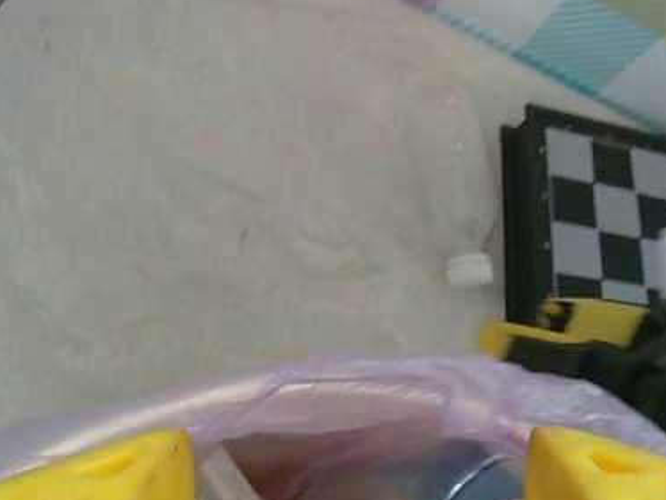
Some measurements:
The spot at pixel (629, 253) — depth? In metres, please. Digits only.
0.533
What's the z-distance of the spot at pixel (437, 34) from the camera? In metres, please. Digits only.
0.596
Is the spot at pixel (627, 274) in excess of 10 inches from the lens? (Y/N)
Y
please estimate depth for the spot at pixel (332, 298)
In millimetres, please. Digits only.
495
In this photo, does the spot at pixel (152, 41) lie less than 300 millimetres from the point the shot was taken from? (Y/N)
N
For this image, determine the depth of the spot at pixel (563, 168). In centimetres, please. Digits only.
54.0
